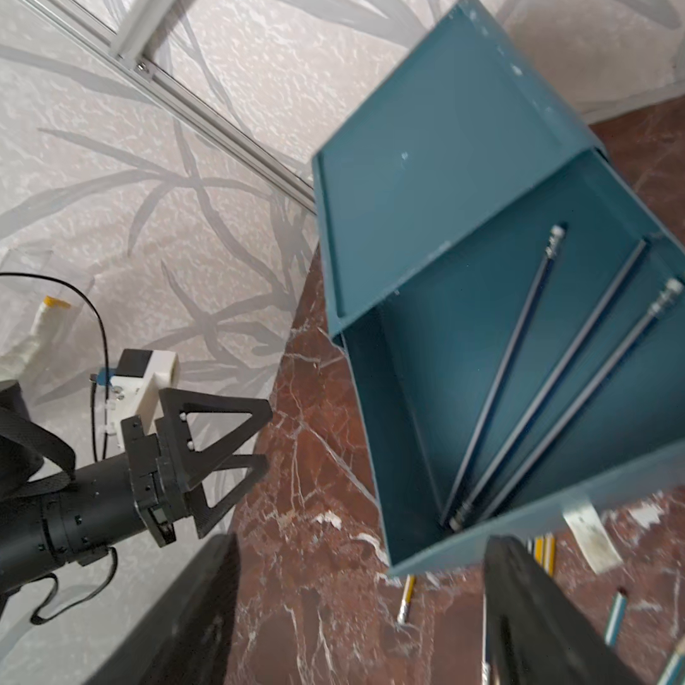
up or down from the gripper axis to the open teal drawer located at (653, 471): down
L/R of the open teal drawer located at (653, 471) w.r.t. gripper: right
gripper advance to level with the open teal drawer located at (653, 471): 5.9 cm
